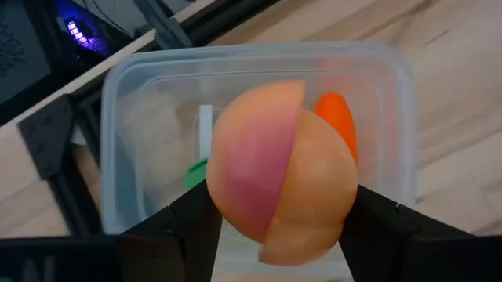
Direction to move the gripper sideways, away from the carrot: left.
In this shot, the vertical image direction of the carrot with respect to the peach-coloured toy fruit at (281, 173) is up.
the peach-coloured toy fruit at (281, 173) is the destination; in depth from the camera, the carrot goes closer
